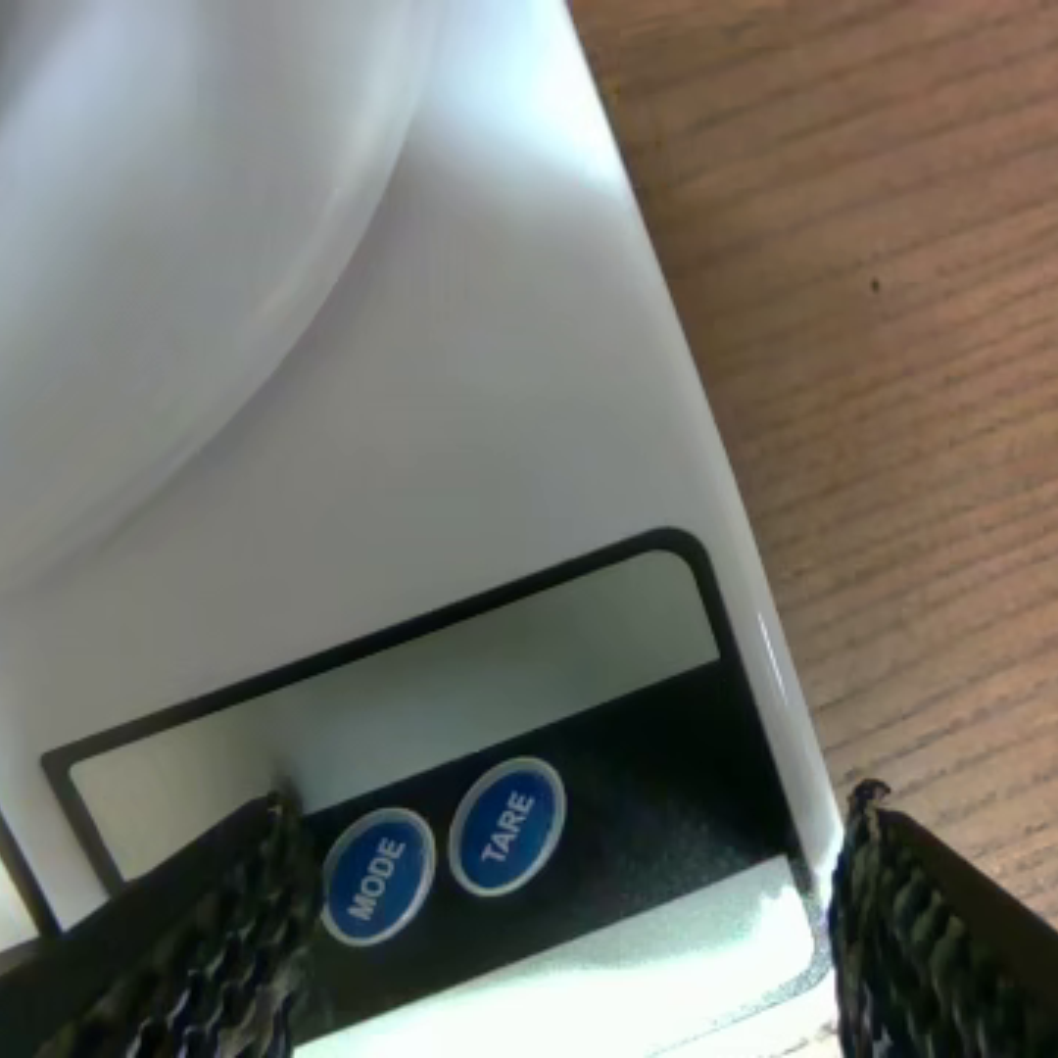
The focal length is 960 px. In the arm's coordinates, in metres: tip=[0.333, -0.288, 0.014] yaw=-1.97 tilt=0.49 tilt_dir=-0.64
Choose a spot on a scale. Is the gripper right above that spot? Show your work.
Scale: at (407, 606)
Spot straight below the gripper: (567, 856)
Error right in the picture ≈ -0.017 m
Error up in the picture ≈ 0.027 m
Picture right, in the arm's axes = (cos(yaw), sin(yaw)) = (cos(-1.97), sin(-1.97)) = (-0.389, -0.921)
Picture up, in the arm's axes = (-sin(yaw), cos(yaw)) = (0.921, -0.389)
Move = error right × picture right + error up × picture up = -0.017 × (-0.389, -0.921) + 0.027 × (0.921, -0.389) = (0.031, 0.005) m
New position = tip + move = (0.333, -0.288) + (0.031, 0.005) = (0.364, -0.283) m
Distance to move = √(0.031² + 0.005²) = 0.031 m
Lined up (within 0.02 m)? 0.031 ≥ 0.02, so no
